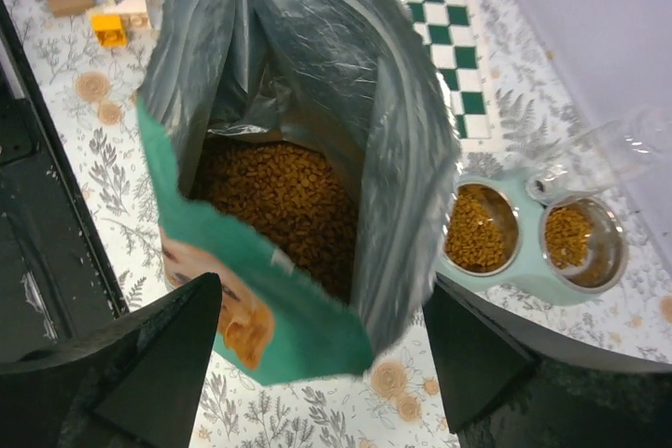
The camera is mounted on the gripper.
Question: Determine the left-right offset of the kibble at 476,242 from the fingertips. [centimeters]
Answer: Close to 19.8 cm to the right.

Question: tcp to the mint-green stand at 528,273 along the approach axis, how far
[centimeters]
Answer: 19.6 cm ahead.

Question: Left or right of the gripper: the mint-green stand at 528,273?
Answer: It's right for the mint-green stand at 528,273.

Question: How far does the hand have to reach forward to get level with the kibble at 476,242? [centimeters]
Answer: Something like 23.6 cm.

